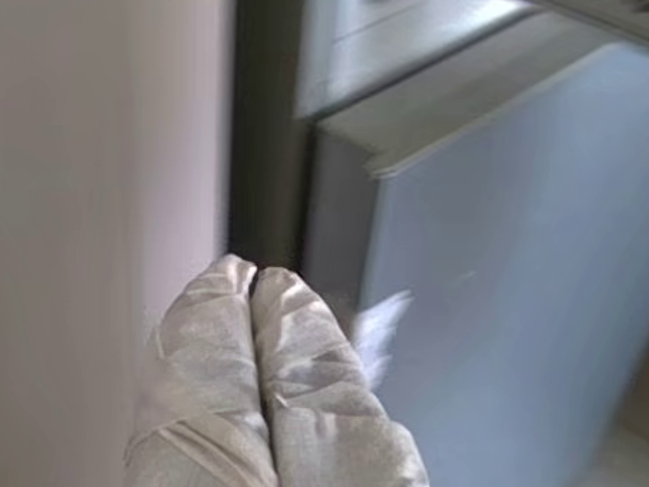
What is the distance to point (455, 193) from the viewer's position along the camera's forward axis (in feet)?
1.926

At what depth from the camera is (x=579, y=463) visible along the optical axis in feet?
4.294

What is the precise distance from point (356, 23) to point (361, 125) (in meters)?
0.055

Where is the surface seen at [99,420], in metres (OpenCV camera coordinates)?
(-0.144, 0.112, 0.583)

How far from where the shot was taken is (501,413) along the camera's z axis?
89.9 cm

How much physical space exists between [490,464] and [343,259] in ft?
1.556

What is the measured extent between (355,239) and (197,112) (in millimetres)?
119

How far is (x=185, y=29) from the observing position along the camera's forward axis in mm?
471

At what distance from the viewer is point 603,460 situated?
4.701ft

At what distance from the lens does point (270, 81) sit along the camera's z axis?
0.547 metres

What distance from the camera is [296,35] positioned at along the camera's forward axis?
0.523 meters

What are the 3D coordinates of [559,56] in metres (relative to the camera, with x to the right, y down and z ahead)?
(0.142, -0.114, 0.636)

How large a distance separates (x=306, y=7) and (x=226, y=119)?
0.237ft

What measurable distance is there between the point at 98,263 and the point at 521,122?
0.269 m

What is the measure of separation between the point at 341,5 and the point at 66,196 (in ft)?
0.589

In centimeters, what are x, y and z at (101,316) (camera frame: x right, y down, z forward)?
(-12.9, 4.2, 53.2)

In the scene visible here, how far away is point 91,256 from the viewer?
499mm

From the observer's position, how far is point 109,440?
599mm
